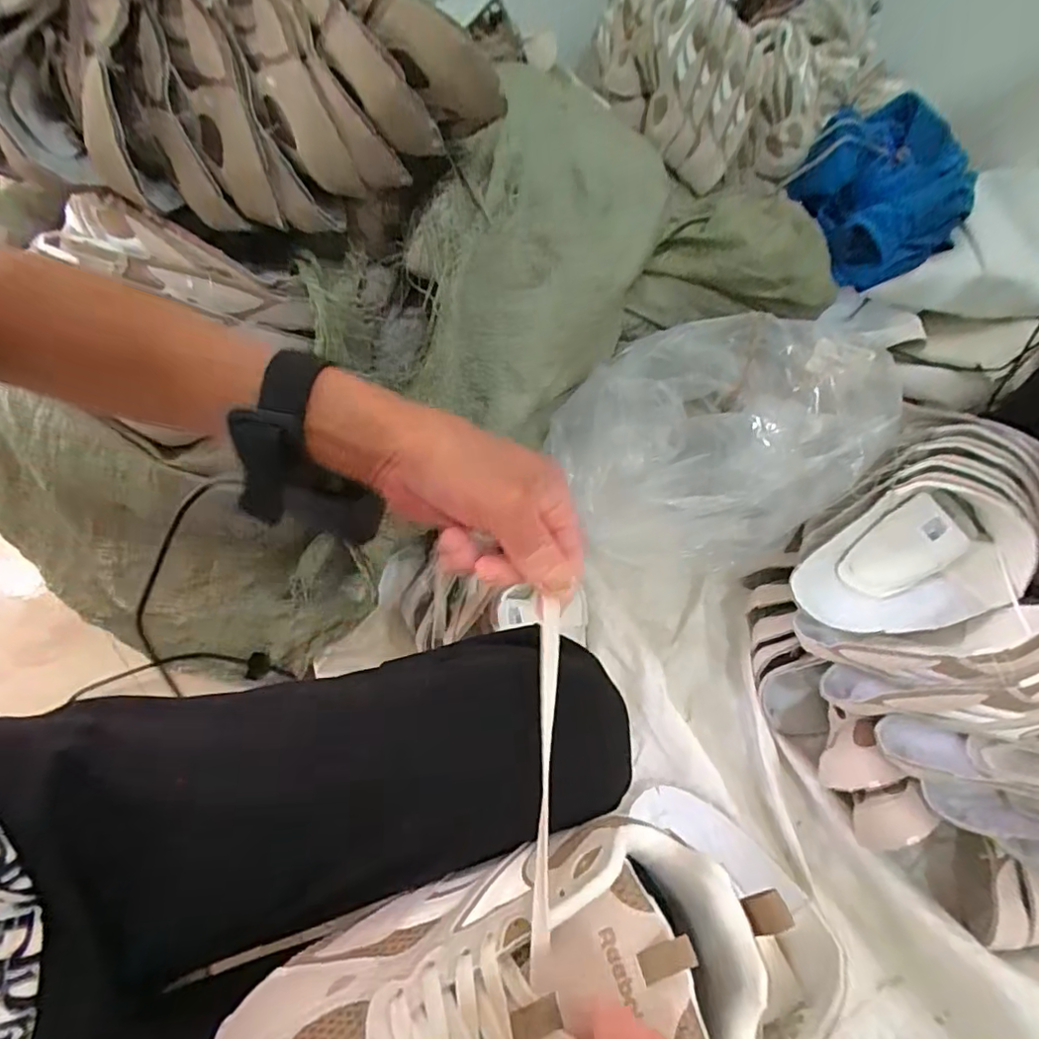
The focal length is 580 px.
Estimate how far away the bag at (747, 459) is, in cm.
74.8
